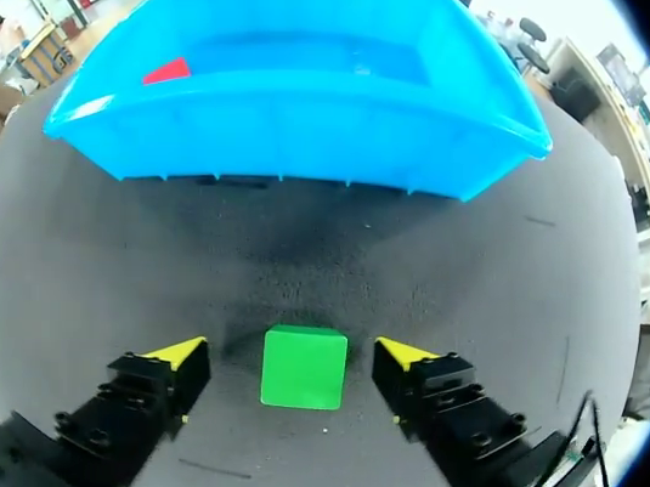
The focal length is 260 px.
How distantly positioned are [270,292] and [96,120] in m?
0.110

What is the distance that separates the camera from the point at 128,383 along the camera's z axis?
0.052m

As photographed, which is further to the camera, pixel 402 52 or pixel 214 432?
pixel 402 52

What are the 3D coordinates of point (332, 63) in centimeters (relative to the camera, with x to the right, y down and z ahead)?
(0.9, -13.0, 15.3)

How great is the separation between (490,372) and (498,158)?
0.116 metres

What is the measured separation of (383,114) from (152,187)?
5.09 inches

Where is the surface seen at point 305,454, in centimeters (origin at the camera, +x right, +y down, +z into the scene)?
(-0.7, 10.7, 9.8)

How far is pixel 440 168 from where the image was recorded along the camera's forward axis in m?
0.106

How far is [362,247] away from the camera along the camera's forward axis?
126 millimetres

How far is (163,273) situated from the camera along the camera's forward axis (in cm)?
11.3

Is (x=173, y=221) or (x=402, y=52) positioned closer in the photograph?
(x=173, y=221)

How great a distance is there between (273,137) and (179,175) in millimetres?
69

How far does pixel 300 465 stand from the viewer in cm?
9.5

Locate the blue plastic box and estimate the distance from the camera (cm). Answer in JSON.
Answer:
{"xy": [289, 126], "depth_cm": 8.6}

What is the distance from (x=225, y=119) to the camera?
0.079 meters

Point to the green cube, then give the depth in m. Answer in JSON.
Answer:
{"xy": [303, 368], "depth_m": 0.084}

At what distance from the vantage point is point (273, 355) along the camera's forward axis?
0.276ft

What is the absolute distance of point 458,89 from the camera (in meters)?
0.125

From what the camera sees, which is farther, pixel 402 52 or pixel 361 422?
pixel 402 52
